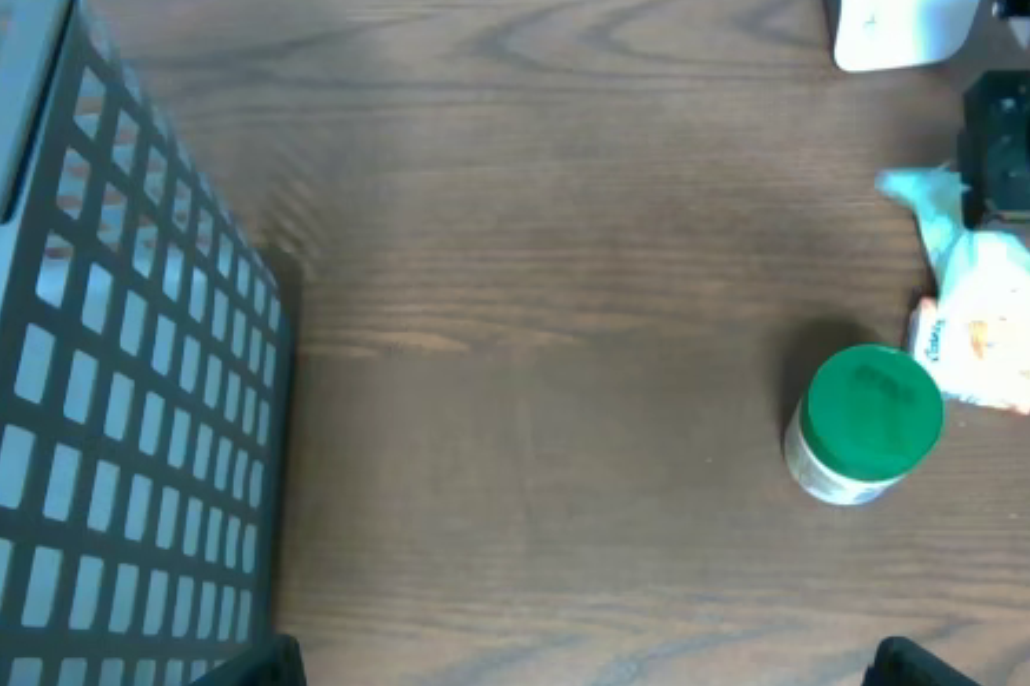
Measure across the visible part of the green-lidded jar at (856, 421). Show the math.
True size ≈ 6.2 cm
Opposite edges: (814, 379), (907, 472)
Size in the image = √((907 − 814)² + (472 − 379)²) = 132 px
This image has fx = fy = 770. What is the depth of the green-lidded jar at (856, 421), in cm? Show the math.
Depth = focal length × true size ÷ size in the image = 770 × 6.2 ÷ 132 = 36.2 cm
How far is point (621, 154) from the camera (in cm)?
53.1
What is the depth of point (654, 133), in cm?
53.4
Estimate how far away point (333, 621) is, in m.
0.45
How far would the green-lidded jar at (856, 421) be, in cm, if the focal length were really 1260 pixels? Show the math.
Depth = focal length × true size ÷ size in the image = 1260 × 6.2 ÷ 132 = 59.2 cm
